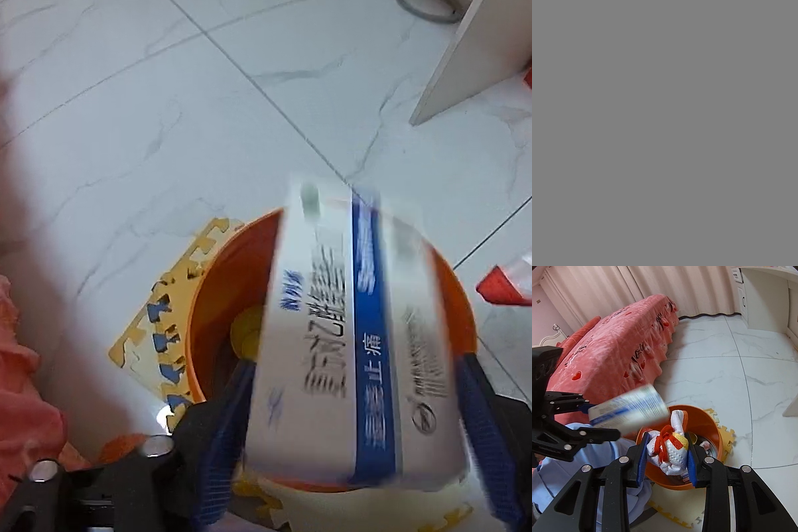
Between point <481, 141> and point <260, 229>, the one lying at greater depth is point <481, 141>.
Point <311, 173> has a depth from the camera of seventy-five centimetres.
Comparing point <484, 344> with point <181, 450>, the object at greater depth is point <484, 344>.
